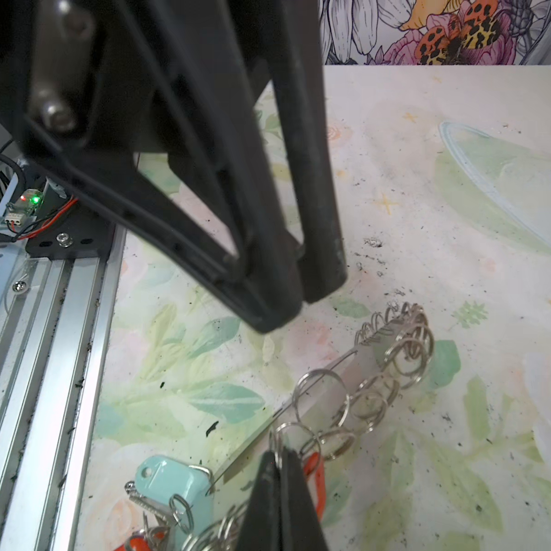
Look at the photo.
What move in the plane at right angles to the fingers makes the tool tip face the teal tag at (171, 476) head-on, in meters?
left 0.066 metres, down 0.099 metres

